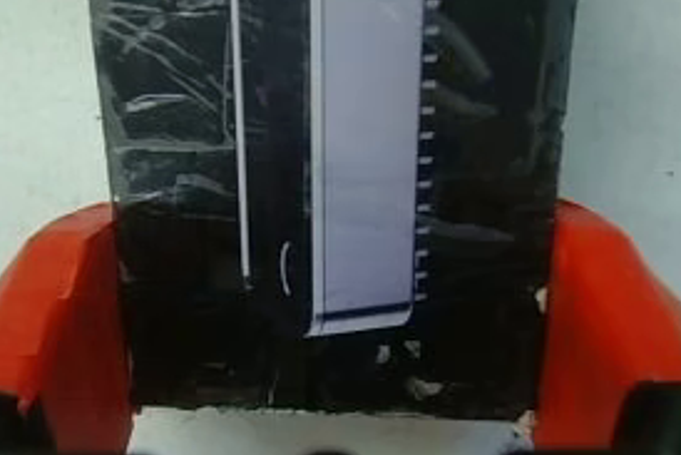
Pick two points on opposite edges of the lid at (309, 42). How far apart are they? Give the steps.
True span ~ 6.3 cm
Opposite edges: (95, 42), (567, 42)
Apparent span = 567 - 95 = 472 px
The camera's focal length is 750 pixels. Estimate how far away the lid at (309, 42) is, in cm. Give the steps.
Depth = focal length * true span / apparent span = 750 * 6.3 / 472 = 10.0 cm
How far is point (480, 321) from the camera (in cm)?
11.0
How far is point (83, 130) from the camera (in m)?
0.17
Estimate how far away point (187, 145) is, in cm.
10.4
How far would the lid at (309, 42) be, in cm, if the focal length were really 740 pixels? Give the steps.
Depth = focal length * true span / apparent span = 740 * 6.3 / 472 = 9.9 cm
